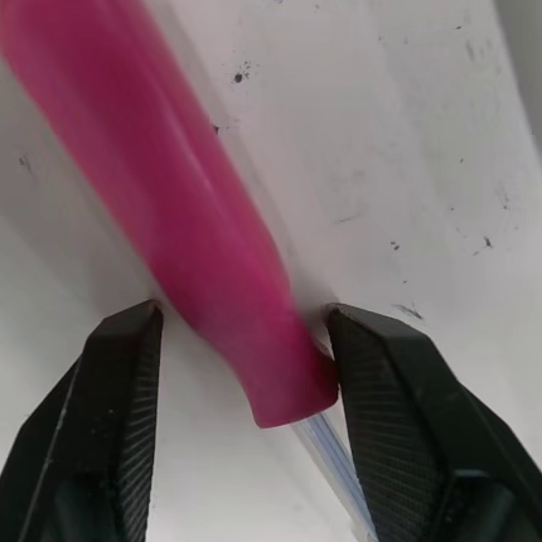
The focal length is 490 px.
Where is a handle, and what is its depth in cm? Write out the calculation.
Position in the image: (158, 163)
Opposite edges: (116, 221), (225, 152)
Span in pixels = √((225 − 116)² + (221 − 152)²) = 129 px
Actual span ≈ 2.2 cm
Depth = focal length × actual span ÷ span in pixels = 490 × 2.2 ÷ 129 = 8.4 cm
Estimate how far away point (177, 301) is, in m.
0.092
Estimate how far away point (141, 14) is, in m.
0.074
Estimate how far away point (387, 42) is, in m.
0.079
